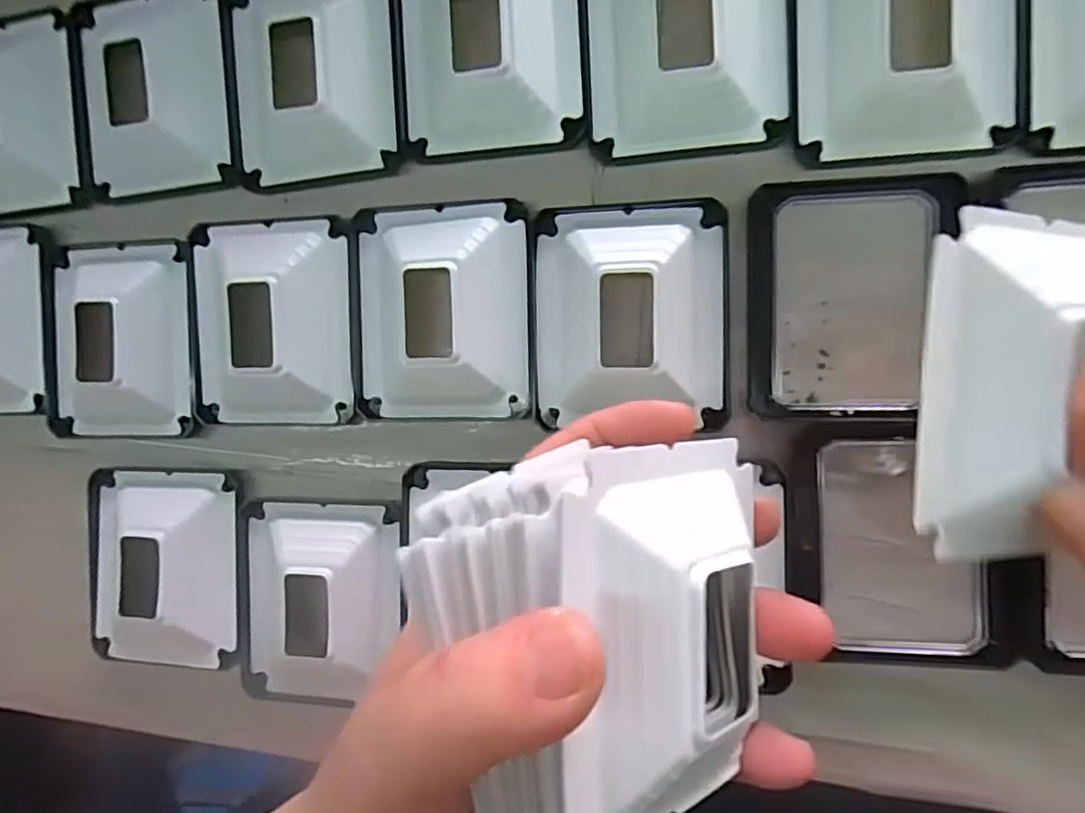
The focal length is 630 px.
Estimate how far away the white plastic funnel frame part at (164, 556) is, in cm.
25.2
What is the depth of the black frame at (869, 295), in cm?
21.0
